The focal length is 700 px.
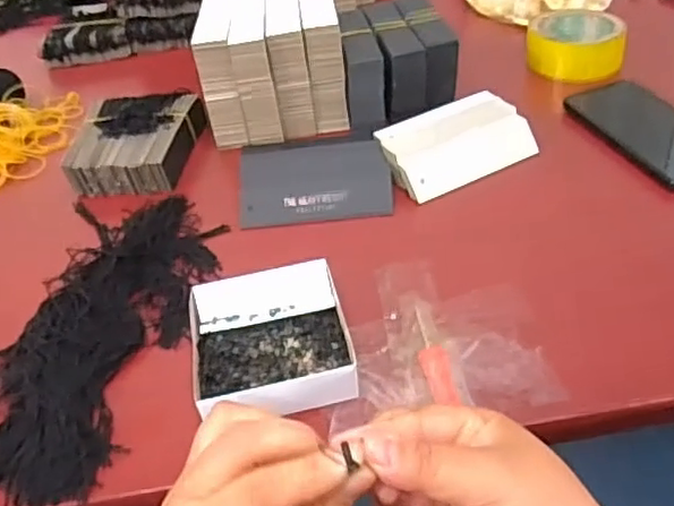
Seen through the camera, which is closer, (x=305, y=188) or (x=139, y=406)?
(x=139, y=406)

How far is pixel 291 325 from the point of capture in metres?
0.481

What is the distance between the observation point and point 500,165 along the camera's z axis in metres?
0.600

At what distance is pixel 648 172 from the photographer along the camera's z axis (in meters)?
0.556

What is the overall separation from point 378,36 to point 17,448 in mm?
458

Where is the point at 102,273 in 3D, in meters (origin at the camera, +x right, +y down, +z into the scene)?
(-0.173, 0.015, 0.521)

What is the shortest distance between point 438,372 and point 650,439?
2.980 ft

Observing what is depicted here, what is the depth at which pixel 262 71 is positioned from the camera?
0.636 metres

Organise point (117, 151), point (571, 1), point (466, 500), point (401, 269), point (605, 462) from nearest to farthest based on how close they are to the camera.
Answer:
point (466, 500) → point (401, 269) → point (117, 151) → point (571, 1) → point (605, 462)

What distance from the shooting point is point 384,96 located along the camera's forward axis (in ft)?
2.143

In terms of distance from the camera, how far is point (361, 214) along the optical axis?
0.571 m

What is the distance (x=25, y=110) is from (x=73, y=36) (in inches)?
6.60

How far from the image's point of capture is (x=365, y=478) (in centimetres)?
28.2

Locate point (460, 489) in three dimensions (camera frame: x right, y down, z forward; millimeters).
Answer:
(49, 94, 280)

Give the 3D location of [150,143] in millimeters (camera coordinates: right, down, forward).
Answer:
(-171, -101, 643)

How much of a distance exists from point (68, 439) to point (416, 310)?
0.233 metres

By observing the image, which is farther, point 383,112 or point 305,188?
point 383,112

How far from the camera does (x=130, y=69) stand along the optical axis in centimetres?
87.6

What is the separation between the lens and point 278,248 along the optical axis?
0.559 metres

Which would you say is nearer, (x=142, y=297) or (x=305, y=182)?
(x=142, y=297)

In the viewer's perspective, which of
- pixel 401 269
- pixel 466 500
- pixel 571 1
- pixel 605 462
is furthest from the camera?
pixel 605 462

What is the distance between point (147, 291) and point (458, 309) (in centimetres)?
22.8

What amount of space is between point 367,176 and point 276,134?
13.4cm
